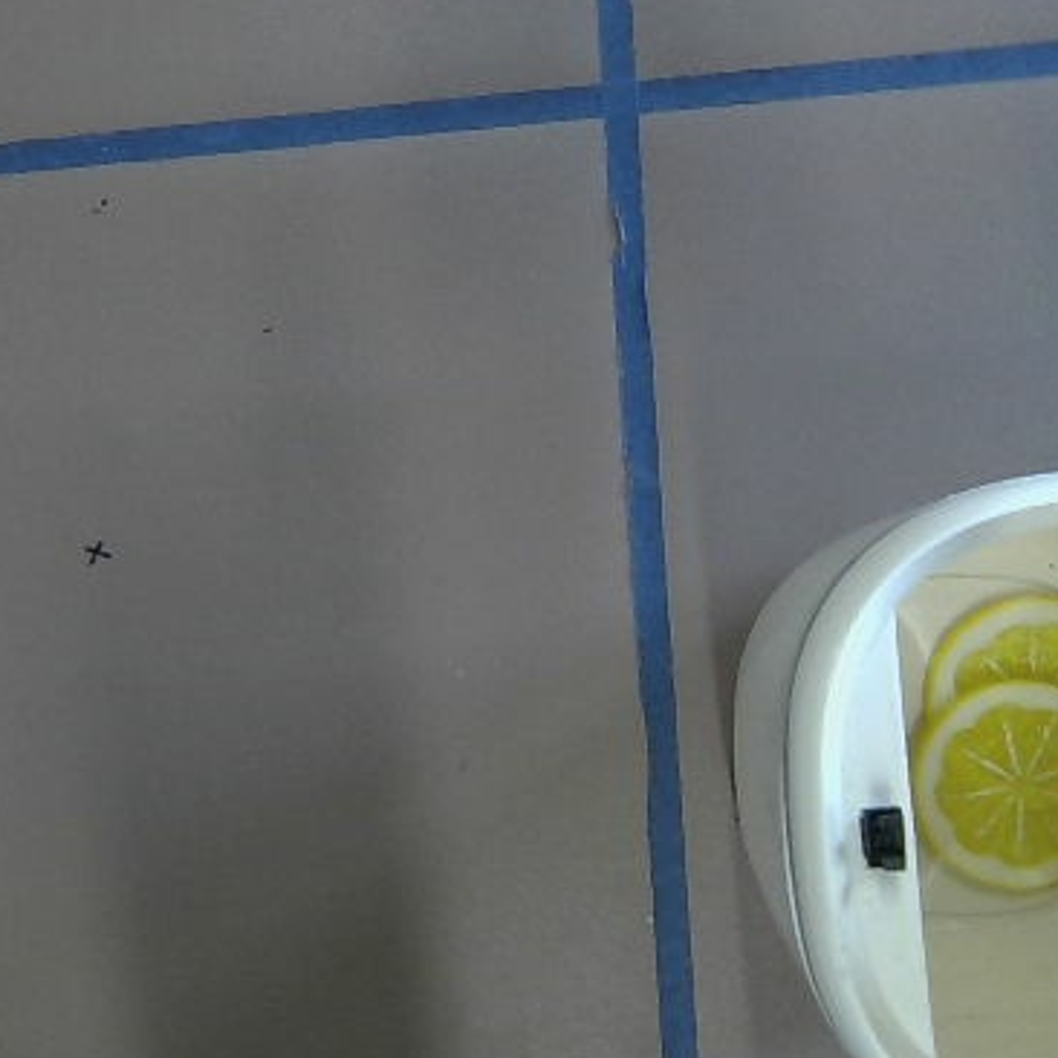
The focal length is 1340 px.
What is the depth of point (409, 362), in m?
0.403
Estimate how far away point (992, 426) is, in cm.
38.7
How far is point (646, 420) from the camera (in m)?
0.396
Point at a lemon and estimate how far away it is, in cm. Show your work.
Position in the image: (1013, 764)
Edge pixels: (971, 876), (1042, 686)
Size in pixels = √((1042 - 971)² + (876 - 686)²) = 203 px
Actual size ≈ 5.7 cm
Distance = focal length × actual size / size in pixels = 1340 × 5.7 / 203 = 37.6 cm
